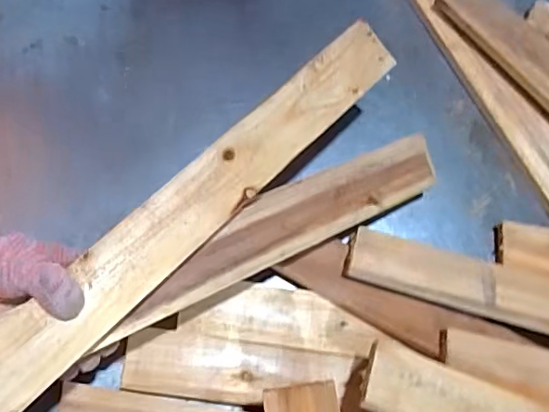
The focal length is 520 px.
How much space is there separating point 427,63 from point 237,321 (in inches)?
15.72

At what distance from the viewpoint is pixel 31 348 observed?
372 millimetres

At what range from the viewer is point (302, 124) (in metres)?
0.502

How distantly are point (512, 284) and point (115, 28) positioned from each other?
52.4 centimetres

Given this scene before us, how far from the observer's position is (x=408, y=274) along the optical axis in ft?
1.738

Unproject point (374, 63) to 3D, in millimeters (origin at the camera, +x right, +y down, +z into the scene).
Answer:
(97, -143, 546)

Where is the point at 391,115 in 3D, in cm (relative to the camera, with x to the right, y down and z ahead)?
(13.4, -10.6, 64.2)

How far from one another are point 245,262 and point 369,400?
0.156 meters

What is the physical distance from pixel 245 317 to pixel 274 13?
1.280 feet

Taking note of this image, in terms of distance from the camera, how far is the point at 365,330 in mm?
533

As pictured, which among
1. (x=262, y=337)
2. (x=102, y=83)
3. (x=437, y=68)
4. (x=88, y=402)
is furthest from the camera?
(x=437, y=68)

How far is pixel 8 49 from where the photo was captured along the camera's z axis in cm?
60.0

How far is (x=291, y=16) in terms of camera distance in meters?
0.676

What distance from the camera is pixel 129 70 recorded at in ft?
2.018

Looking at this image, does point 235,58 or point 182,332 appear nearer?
point 182,332

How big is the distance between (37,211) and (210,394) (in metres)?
0.273

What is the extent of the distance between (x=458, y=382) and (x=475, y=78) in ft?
1.202

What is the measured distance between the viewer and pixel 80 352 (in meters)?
0.386

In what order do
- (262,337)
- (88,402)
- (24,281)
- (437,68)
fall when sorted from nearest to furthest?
(24,281)
(88,402)
(262,337)
(437,68)

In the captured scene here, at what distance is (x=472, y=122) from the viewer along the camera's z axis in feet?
2.144

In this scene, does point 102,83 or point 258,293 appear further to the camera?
point 102,83

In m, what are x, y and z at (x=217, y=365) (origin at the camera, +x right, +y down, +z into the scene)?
(-0.057, 0.154, 0.501)

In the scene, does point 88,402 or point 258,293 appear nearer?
point 88,402
